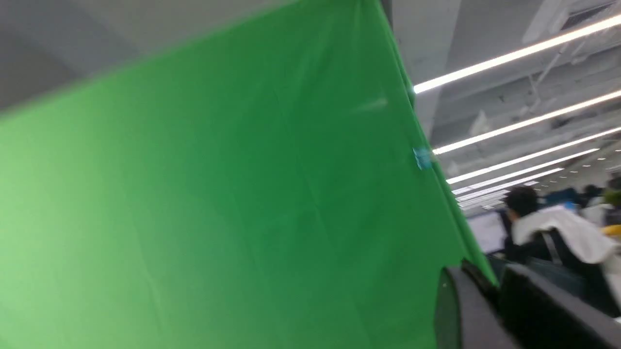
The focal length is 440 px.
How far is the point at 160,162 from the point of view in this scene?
0.633 metres

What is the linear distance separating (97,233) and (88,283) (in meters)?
0.073

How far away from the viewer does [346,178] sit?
0.595 meters

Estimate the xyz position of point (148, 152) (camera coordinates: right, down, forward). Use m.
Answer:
(-0.247, -0.044, 0.637)

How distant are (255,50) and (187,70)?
0.342 ft

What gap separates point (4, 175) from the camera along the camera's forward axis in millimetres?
669

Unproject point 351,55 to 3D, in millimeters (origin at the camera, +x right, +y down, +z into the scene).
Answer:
(44, -175, 604)

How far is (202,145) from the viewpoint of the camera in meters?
0.626

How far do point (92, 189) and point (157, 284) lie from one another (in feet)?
0.560

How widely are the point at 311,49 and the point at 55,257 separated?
0.480 m

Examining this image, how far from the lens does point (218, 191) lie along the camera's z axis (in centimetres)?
61.9

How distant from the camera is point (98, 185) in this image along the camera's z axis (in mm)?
644

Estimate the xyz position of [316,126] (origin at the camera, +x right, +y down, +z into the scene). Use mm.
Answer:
(-5, -77, 605)

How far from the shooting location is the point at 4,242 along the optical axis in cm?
66.2

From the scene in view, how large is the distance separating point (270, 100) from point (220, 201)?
6.25 inches

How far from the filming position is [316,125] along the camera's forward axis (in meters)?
0.605

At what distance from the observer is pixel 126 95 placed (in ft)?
2.127

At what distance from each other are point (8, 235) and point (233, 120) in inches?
15.19
